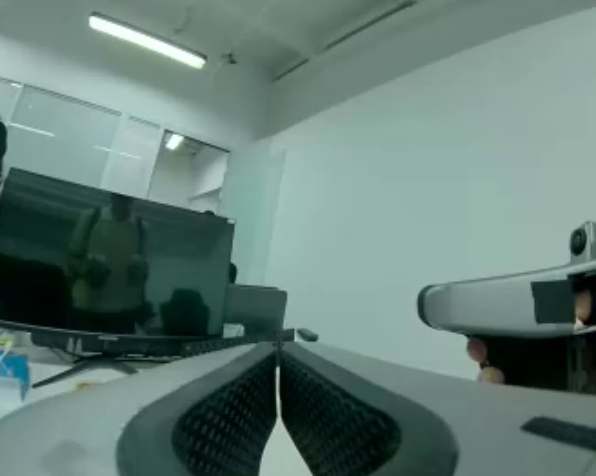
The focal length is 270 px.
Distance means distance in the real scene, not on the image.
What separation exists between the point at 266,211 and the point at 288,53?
7.232 ft

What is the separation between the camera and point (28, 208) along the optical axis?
17.72 inches

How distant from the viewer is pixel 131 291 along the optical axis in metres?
0.607

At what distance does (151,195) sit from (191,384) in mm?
3472

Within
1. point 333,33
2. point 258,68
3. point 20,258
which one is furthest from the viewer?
point 258,68

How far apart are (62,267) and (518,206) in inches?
70.37

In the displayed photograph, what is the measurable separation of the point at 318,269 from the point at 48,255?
181.9 cm

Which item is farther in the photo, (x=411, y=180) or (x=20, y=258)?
(x=411, y=180)

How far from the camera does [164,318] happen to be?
0.657 metres

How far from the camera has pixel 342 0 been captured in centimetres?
219.9

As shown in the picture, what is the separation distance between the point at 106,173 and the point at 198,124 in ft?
4.190

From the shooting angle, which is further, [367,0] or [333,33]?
[333,33]

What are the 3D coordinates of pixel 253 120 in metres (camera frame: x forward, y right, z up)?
(3.537, -0.601, 1.624)

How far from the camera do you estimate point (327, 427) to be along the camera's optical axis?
3.31 inches

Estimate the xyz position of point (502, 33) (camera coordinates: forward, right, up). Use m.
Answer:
(1.317, 1.399, 1.298)

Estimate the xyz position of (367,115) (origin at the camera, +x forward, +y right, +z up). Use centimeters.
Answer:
(207.2, 58.3, 98.3)

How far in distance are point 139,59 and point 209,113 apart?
1.119 m

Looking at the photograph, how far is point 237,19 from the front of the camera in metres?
2.422

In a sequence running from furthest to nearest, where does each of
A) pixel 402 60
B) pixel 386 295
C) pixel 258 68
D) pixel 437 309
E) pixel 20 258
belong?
pixel 258 68, pixel 402 60, pixel 386 295, pixel 20 258, pixel 437 309

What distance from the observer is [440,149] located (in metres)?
1.563

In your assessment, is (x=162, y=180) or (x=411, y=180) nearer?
(x=411, y=180)

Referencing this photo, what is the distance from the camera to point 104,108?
2.381 meters

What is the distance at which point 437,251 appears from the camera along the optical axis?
1485 millimetres
